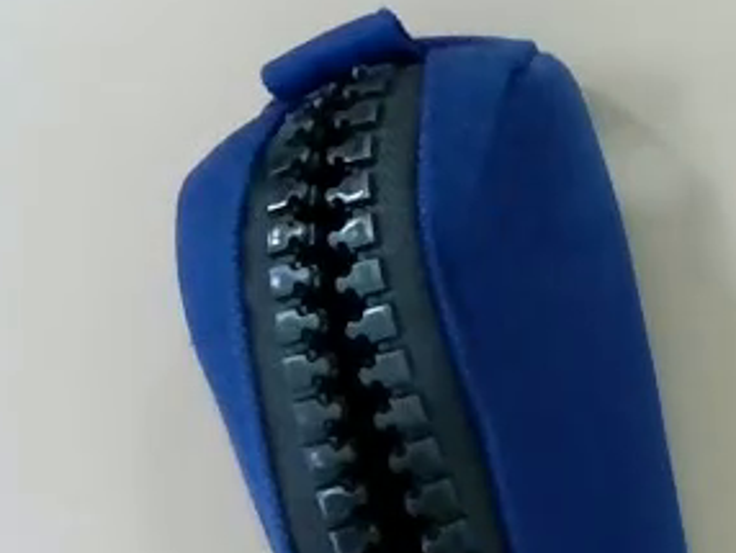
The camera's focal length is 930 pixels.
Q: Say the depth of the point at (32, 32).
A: The point at (32, 32) sits about 27.8cm away.
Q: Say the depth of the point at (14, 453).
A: The point at (14, 453) sits about 30.0cm away.
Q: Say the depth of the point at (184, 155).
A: The point at (184, 155) sits about 26.9cm away.
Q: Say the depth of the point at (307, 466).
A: The point at (307, 466) sits about 16.3cm away.
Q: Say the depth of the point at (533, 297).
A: The point at (533, 297) sits about 18.0cm away.
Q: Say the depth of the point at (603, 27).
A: The point at (603, 27) sits about 23.5cm away.
